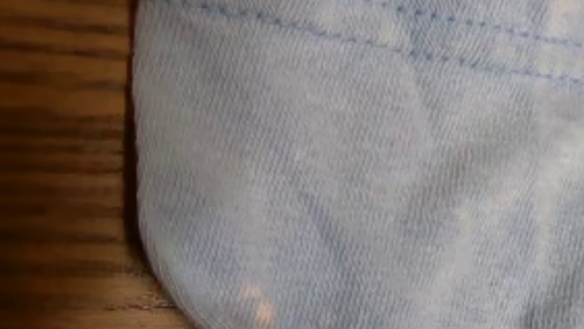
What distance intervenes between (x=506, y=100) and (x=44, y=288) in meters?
0.077

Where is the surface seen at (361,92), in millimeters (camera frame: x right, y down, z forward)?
(11, -11, 103)

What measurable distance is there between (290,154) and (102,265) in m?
0.031

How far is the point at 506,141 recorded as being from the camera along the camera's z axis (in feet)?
0.364

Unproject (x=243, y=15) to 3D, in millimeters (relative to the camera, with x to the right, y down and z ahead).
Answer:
(-7, -21, 97)

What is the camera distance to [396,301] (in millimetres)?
102

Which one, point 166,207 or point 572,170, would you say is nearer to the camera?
point 166,207

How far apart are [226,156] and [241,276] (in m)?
0.017

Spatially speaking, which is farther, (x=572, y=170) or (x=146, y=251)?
(x=572, y=170)

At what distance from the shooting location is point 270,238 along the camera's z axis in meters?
0.097

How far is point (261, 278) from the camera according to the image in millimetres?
96

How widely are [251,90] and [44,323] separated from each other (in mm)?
43

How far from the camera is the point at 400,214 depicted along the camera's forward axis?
104 millimetres

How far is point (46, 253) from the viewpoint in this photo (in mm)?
89

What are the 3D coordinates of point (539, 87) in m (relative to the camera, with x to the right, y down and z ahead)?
(0.042, -0.013, 0.113)

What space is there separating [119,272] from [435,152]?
0.052 meters

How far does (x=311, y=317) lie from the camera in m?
0.098

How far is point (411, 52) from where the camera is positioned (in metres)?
0.106

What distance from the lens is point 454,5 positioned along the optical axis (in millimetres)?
107

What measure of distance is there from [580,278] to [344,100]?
5.2 cm

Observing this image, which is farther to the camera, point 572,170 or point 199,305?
point 572,170
